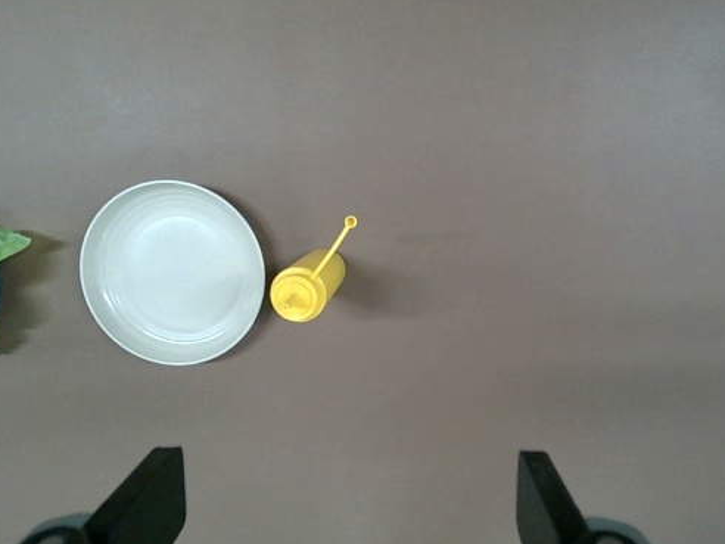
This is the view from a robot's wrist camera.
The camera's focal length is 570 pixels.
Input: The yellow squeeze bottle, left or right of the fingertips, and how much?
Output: Looks like 6 cm left.
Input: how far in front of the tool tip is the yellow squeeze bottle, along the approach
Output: It's 30 cm.
